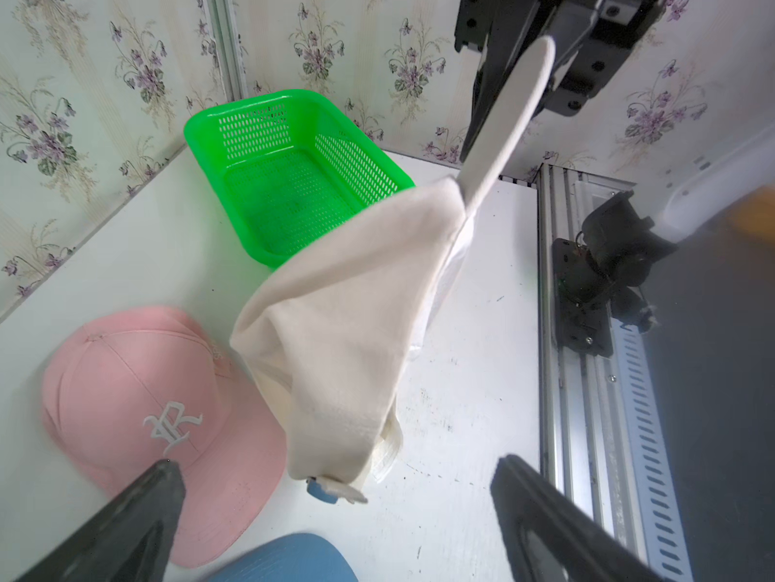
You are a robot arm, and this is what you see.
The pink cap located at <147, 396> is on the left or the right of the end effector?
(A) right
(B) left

B

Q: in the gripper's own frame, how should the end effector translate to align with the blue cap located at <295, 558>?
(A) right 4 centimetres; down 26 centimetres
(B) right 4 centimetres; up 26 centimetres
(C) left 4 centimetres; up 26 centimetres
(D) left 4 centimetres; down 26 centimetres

D

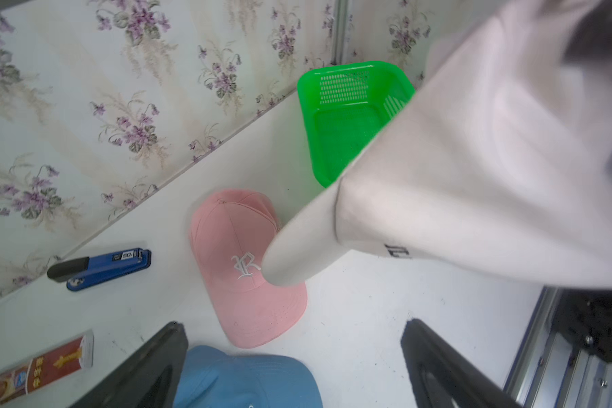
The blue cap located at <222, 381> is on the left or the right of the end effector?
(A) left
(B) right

A

